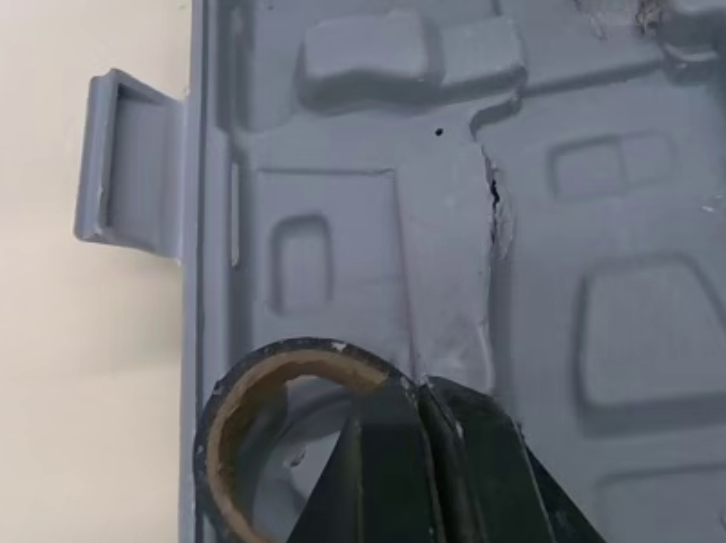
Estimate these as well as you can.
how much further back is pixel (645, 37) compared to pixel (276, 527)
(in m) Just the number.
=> 0.028
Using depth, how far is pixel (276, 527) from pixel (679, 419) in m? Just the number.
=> 0.074
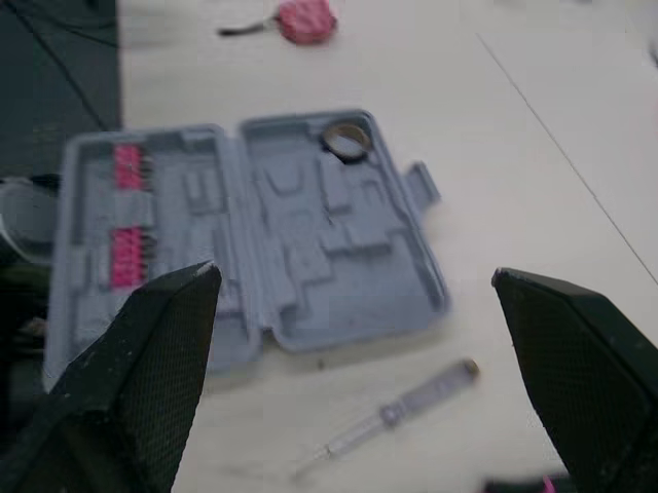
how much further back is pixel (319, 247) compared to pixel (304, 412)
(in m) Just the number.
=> 0.047
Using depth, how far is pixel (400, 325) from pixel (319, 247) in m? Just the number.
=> 0.081
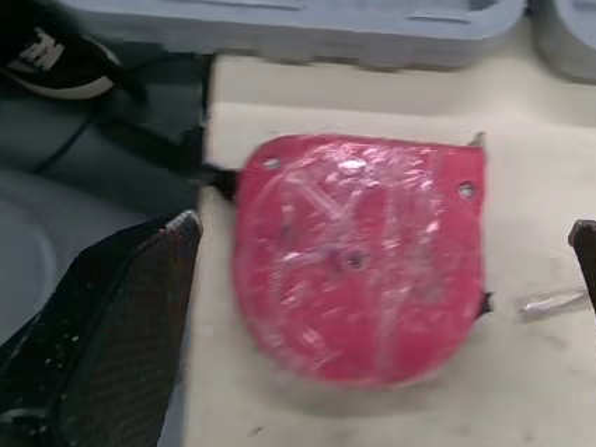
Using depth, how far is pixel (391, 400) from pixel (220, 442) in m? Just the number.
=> 0.042
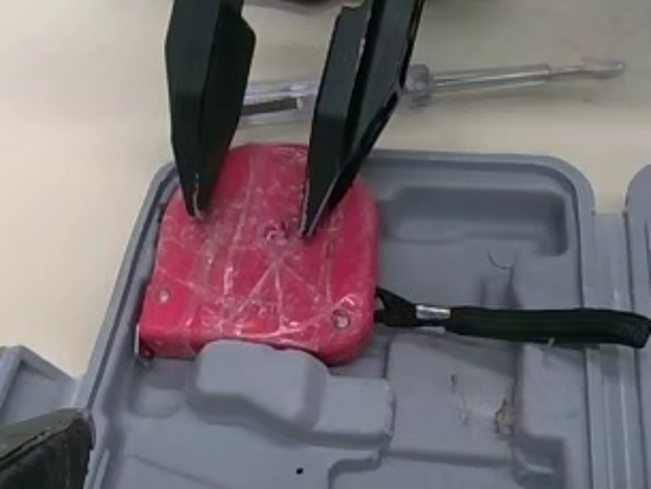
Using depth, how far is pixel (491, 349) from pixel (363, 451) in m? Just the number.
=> 0.042
